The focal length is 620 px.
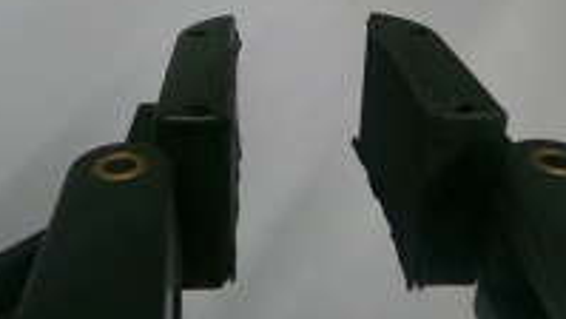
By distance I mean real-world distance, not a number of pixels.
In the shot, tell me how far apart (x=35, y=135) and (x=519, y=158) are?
113 mm

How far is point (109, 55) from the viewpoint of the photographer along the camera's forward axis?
0.158m

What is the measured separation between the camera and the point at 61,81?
15.3 centimetres

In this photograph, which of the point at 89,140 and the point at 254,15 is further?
the point at 254,15

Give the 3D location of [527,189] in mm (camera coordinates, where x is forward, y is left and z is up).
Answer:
(72, -28, -3)

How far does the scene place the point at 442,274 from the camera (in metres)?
0.090

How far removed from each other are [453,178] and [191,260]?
3.8cm

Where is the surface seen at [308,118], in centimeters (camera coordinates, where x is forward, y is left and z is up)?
(16.8, -0.7, 1.1)

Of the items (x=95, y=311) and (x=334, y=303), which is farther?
(x=334, y=303)

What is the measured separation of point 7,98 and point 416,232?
0.354 ft

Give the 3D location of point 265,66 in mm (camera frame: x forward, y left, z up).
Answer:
(169, 5, 26)

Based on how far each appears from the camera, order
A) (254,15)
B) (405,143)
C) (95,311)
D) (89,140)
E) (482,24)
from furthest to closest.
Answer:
(482,24), (254,15), (89,140), (405,143), (95,311)

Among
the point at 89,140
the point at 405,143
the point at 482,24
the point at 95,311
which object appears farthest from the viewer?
the point at 482,24

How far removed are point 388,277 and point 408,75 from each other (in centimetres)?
8.3

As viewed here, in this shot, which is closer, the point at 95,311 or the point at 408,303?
the point at 95,311

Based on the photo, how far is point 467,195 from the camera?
8.3cm

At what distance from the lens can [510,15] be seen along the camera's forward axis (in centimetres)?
19.9

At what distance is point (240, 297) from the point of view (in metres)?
0.148

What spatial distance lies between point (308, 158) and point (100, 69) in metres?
0.059

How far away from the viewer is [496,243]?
0.079 meters

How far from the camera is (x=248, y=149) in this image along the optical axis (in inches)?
6.30

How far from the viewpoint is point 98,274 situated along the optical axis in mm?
62

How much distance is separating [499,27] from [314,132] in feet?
0.249
